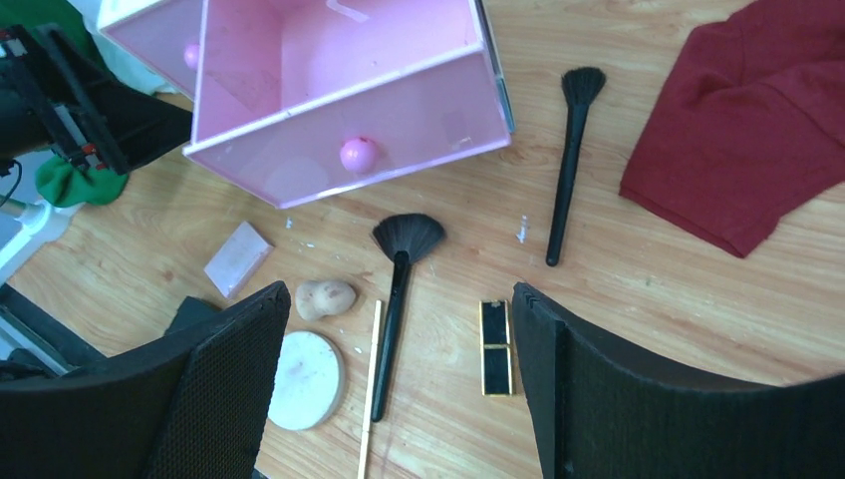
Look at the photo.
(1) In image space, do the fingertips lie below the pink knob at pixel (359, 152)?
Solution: yes
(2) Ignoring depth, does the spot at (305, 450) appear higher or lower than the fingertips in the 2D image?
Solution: lower
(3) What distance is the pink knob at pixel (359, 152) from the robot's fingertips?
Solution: 91 mm
